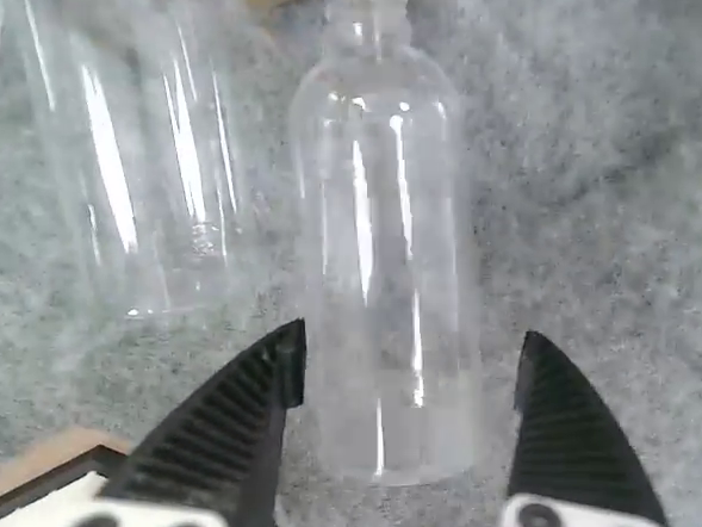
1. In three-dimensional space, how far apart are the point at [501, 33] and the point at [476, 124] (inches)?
Roughly 0.9 inches.
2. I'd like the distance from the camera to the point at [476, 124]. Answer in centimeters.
Roughly 14.8 centimeters.
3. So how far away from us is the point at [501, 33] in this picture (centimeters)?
Roughly 14.0 centimeters.
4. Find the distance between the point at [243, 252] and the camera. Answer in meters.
Roughly 0.161 meters.
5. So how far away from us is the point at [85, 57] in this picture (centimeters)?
Roughly 14.2 centimeters.
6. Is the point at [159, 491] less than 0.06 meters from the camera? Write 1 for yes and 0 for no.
0
